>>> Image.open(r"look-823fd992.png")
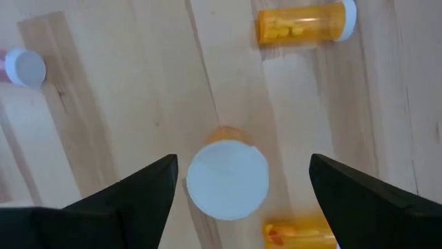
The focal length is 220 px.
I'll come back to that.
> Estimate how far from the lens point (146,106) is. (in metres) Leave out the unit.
0.18
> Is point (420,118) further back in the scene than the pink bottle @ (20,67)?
Yes.
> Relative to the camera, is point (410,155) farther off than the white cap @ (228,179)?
Yes.
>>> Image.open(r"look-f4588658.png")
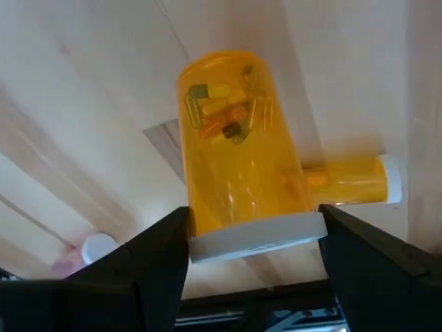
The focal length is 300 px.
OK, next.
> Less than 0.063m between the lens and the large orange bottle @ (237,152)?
No.
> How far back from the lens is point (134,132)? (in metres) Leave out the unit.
0.16
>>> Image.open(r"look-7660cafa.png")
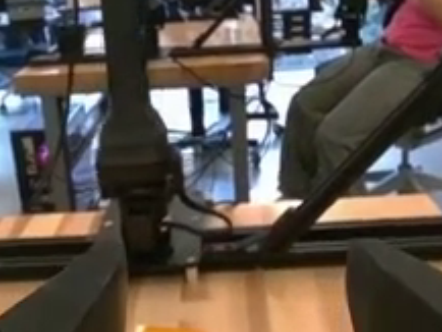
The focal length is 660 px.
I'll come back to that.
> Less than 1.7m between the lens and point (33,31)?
No.
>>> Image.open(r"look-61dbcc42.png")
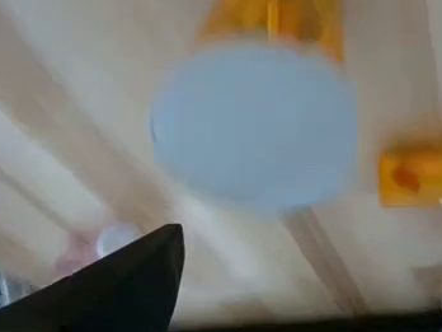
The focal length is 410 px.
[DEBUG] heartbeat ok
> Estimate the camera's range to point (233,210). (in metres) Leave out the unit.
0.22
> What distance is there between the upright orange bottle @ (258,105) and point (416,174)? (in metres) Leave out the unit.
0.11
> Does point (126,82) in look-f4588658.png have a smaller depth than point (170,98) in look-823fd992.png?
Yes.
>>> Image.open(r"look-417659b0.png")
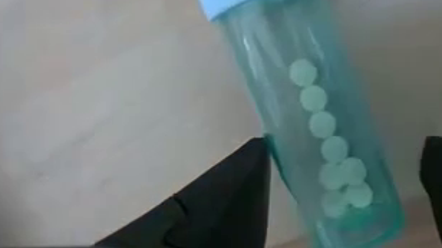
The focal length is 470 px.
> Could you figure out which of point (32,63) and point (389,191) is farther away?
point (32,63)
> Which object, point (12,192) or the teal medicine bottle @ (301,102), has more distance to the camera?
point (12,192)
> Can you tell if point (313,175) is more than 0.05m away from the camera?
Yes.
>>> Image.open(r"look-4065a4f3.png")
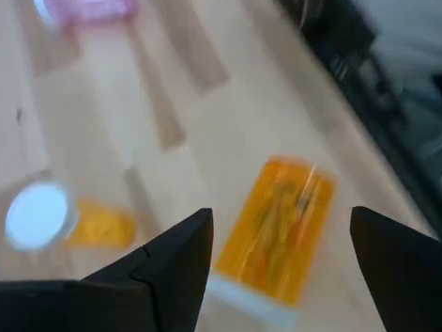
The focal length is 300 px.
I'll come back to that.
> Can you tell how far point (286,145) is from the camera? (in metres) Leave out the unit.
0.18
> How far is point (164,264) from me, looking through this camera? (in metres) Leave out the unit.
0.07
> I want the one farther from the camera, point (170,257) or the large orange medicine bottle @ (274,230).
large orange medicine bottle @ (274,230)
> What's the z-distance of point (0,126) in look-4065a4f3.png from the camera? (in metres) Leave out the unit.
0.23
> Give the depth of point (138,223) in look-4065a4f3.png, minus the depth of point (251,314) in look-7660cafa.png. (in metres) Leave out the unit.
-0.47
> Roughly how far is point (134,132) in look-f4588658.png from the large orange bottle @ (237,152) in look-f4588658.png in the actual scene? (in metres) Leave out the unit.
0.09
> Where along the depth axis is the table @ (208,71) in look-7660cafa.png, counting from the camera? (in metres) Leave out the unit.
2.01
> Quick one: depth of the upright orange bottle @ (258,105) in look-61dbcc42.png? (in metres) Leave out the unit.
0.08
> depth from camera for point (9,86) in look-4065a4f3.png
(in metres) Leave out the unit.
0.24
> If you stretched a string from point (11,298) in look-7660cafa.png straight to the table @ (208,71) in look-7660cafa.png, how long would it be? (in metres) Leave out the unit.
1.39
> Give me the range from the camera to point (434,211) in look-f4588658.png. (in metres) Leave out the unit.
0.20
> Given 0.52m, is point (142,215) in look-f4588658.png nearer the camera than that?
Yes.
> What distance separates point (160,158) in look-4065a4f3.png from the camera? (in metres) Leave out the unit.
0.19
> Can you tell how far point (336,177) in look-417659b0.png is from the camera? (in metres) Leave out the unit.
0.10
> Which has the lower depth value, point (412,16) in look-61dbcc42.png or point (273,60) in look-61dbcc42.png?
point (273,60) in look-61dbcc42.png
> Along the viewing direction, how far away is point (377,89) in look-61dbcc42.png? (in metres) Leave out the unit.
0.15
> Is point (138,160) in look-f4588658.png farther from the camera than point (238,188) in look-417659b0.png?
Yes.
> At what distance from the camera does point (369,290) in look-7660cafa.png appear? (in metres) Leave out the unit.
0.10
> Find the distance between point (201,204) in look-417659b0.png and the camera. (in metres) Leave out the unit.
0.07
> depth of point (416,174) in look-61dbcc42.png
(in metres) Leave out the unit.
0.15
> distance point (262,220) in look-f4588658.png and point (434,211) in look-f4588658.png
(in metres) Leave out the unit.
0.19
